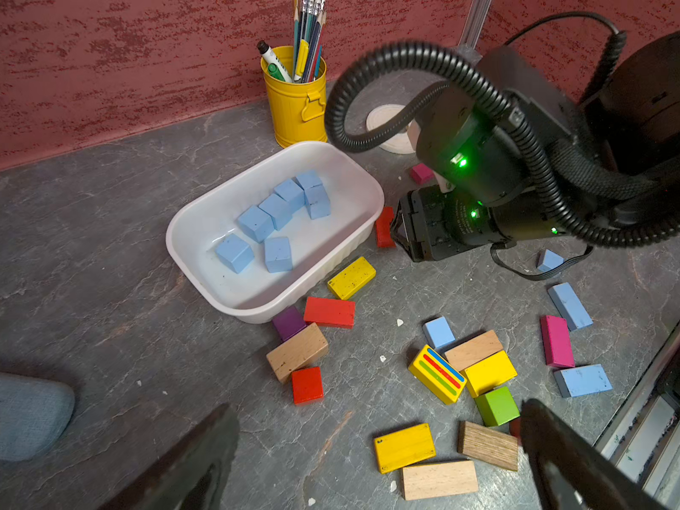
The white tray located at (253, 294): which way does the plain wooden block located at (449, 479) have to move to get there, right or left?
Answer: left
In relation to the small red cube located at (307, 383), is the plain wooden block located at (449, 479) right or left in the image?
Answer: right
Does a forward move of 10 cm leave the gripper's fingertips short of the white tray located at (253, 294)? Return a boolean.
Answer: True
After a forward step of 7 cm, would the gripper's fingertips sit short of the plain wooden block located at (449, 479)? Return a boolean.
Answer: True
